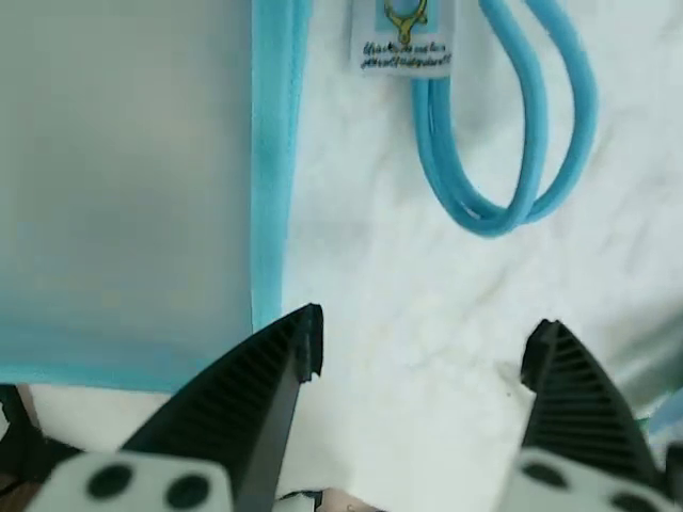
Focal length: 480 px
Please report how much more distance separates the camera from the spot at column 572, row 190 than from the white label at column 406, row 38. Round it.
approximately 3 cm
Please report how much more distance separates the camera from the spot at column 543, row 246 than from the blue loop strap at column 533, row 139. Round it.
approximately 3 cm
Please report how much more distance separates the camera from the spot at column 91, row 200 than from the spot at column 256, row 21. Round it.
approximately 3 cm
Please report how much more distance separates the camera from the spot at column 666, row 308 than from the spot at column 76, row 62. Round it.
approximately 5 cm
